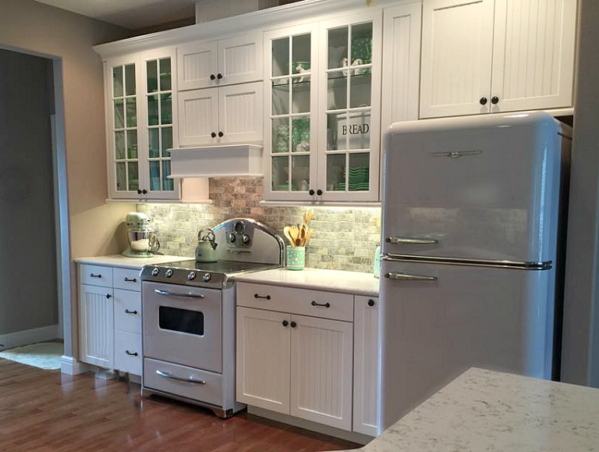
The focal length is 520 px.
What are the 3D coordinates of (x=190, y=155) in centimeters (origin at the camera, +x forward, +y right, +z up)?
(367, -77, 50)

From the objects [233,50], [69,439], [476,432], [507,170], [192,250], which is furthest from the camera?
[192,250]

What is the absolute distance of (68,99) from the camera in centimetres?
397

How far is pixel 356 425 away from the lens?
2.85 metres

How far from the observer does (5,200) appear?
473 centimetres

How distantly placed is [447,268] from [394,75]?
1.21m

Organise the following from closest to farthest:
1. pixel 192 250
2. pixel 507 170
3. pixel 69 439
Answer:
pixel 507 170 → pixel 69 439 → pixel 192 250

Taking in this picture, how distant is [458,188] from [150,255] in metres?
2.84

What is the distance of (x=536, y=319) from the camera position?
2.09m

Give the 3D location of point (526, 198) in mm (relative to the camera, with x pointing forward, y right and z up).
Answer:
(2062, 901, 108)

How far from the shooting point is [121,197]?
4219mm

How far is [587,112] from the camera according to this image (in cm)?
223

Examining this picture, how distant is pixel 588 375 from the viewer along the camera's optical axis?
221 cm

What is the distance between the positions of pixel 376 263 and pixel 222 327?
1.02m

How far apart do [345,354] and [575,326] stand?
1151 millimetres

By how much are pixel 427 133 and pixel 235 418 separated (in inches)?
83.9

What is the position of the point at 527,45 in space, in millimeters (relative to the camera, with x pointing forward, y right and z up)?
(2498, 1098, 867)

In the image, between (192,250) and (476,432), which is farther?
(192,250)

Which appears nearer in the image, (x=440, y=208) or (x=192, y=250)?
(x=440, y=208)

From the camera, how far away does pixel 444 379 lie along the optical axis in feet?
7.42

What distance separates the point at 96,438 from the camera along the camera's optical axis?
9.77ft

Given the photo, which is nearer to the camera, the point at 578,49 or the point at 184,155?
the point at 578,49

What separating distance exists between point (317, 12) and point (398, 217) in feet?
4.97
